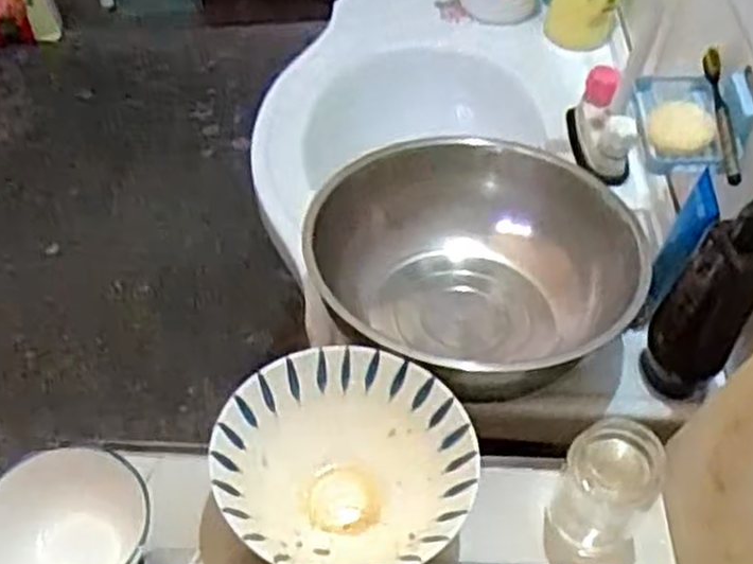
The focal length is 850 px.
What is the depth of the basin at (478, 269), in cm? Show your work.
Endpoints: (303, 262), (651, 262)
Real size: about 34.1 cm
Size in the image = 651 - 303 = 348 px
Distance from the camera = focal length * real size / size in the image = 850 * 34.1 / 348 = 83.3 cm
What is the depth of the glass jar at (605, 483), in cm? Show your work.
Endpoints: (633, 420), (581, 561)
Real size: about 11.6 cm
Size in the image = sqrt((633 - 581)^2 + (561 - 420)^2) = 150 px
Distance from the camera = focal length * real size / size in the image = 850 * 11.6 / 150 = 65.7 cm
